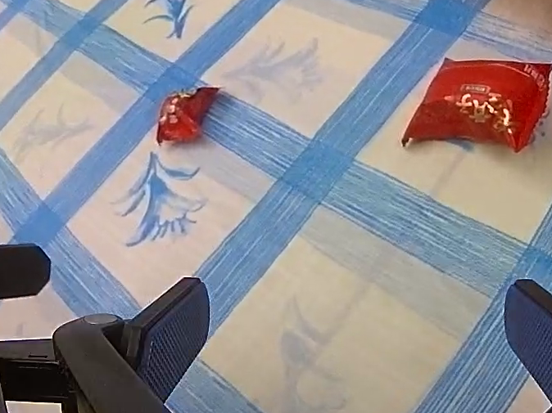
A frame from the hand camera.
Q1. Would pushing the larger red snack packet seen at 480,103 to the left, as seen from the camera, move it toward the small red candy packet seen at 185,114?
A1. Yes

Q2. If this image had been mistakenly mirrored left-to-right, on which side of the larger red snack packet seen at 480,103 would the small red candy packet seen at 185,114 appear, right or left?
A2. Right

